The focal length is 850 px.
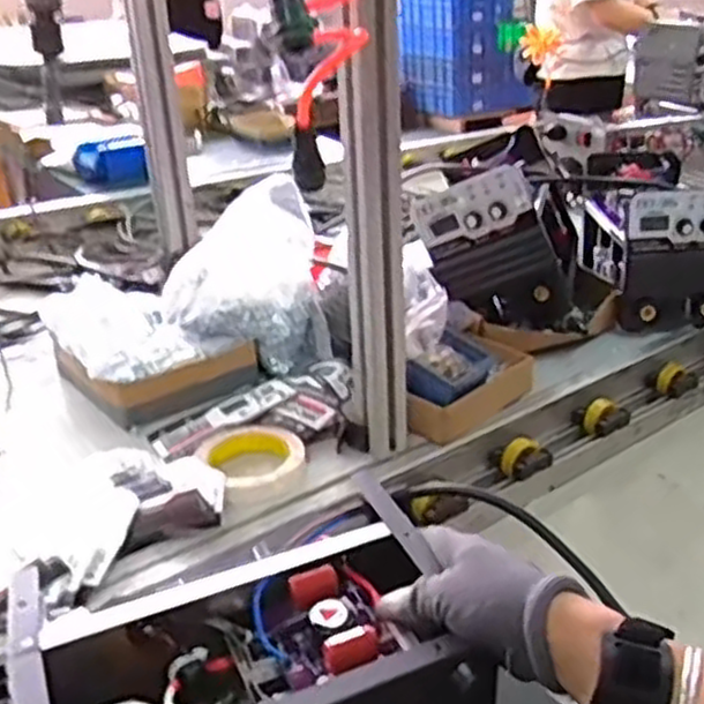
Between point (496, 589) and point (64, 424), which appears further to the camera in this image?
point (64, 424)

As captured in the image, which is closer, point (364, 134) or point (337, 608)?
point (337, 608)

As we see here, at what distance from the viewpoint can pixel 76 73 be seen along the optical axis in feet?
7.942

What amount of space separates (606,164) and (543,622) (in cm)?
100.5

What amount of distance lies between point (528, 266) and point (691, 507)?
36.2cm

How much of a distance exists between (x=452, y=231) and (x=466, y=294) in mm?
94

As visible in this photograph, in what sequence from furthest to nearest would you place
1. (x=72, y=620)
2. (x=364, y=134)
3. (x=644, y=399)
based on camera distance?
(x=644, y=399) > (x=364, y=134) > (x=72, y=620)

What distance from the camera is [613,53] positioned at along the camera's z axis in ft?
8.203

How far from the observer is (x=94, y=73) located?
8.010 feet

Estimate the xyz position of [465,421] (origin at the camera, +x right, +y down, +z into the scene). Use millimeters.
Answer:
(124, 76, 910)

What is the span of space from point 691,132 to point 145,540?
113.2 cm

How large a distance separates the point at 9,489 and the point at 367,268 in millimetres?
403

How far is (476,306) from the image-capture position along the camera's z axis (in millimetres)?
1104

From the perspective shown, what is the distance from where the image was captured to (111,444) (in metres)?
0.939

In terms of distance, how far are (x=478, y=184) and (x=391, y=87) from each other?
322mm

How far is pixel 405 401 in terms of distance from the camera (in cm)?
88.2

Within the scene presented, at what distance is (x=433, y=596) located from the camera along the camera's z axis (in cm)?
45.9

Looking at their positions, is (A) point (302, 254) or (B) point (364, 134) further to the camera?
(A) point (302, 254)

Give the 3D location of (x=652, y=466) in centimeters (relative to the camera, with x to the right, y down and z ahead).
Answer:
(35.8, 13.7, 96.9)

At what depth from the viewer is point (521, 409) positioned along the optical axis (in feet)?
3.195

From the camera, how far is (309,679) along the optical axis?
47.2 centimetres

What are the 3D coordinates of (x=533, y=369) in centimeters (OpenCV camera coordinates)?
(22.1, 2.2, 100.9)

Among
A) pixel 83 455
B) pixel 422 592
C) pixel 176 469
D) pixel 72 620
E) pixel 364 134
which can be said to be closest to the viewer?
pixel 422 592
